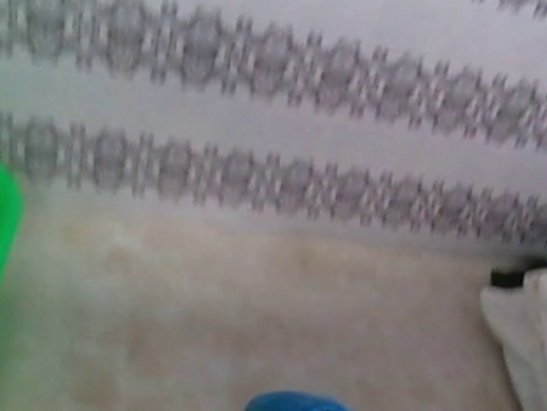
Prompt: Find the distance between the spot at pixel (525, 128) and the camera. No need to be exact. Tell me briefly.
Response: I'd estimate 67 cm.

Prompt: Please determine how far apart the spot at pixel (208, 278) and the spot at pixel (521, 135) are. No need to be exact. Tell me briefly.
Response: About 34 cm, straight-line.

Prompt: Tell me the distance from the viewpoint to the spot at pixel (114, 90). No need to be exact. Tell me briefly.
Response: I'd say 60 cm.

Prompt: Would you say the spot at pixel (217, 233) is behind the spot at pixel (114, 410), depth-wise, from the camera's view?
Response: yes

